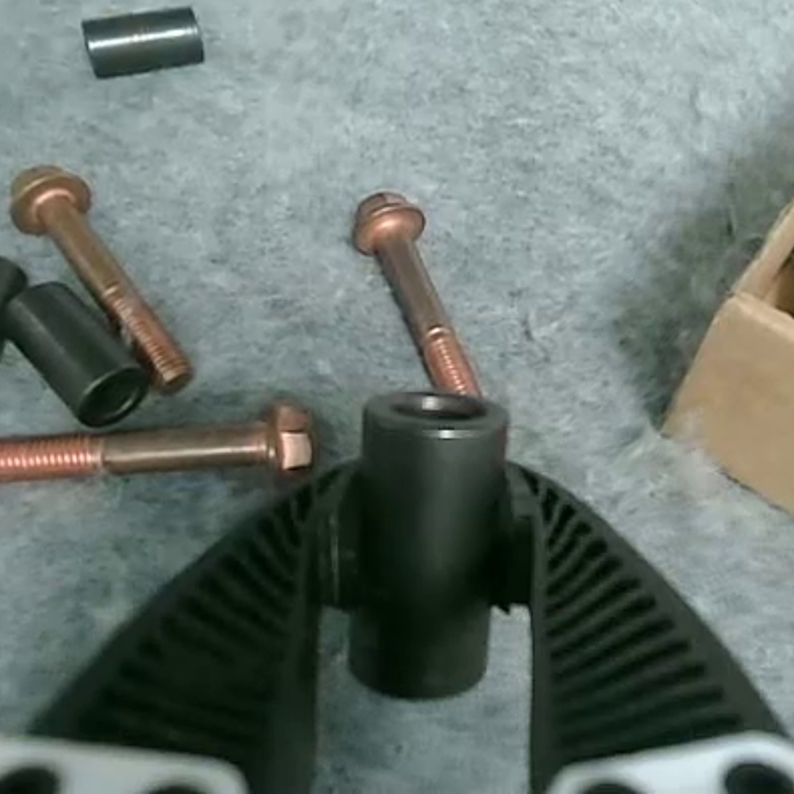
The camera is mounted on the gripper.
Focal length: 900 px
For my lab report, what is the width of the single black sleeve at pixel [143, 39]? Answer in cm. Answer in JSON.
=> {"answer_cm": 1.7}
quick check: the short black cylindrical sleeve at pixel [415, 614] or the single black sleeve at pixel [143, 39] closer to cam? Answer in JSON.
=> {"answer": "short black cylindrical sleeve"}
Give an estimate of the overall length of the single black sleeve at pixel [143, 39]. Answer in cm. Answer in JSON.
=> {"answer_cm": 3.4}
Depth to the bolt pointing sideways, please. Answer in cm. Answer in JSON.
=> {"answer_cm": 19.4}
